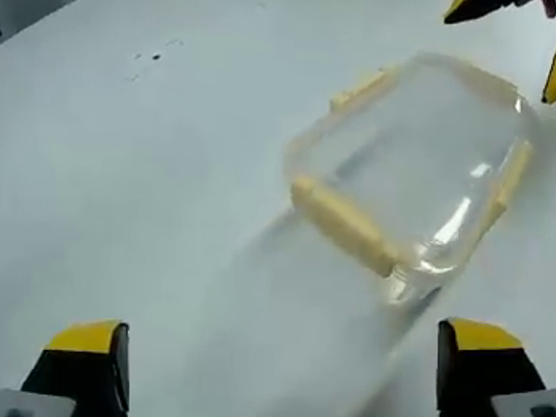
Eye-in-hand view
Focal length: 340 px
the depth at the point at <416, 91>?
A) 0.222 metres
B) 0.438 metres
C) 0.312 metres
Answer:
C)
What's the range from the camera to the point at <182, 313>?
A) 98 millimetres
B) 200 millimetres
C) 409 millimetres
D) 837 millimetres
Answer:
B)
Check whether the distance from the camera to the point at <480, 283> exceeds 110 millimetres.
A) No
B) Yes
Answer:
B)
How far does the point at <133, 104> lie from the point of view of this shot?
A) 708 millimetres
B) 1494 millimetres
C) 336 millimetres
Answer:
C)
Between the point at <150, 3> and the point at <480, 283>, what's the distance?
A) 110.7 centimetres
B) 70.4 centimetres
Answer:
B)
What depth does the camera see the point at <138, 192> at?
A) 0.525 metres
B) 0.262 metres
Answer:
B)
